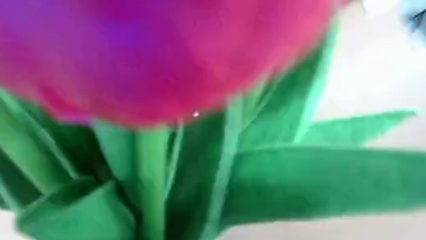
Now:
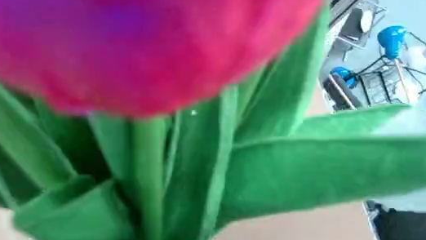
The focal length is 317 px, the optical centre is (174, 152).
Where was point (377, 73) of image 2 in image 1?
out of view
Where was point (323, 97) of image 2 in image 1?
[418, 47]
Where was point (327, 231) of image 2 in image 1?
out of view
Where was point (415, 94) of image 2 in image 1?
out of view
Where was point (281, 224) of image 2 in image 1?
[381, 223]
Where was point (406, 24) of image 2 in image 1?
out of view
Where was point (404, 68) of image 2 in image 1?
out of view
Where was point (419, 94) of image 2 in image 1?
out of view
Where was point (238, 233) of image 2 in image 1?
out of view
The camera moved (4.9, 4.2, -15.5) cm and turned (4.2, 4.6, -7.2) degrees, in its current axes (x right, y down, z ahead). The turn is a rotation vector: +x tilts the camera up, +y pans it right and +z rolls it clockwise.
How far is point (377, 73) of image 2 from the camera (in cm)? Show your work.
Match in image 1: out of view, so can't triangulate
Depth by eye ≈ 166.0 cm
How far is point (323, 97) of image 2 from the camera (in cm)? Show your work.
Match in image 1: (418, 47)
Lens distortion: small
Without the rotation = (418, 47) rotated by (-4.2, -4.6, 7.2) degrees = (385, 105)
Disparity in x = 385 − 323 = 62 px
Pixels from centre = 385 − 174 = 211 px
Depth = (focal length × move right − pixels from centre × move ahead) / disparity = (317 × 4.9 − 211 × (-15.5)) / 62 = (1553.3 − (-3270.5)) / 62 = 4823.8 / 62 = 77.8 cm
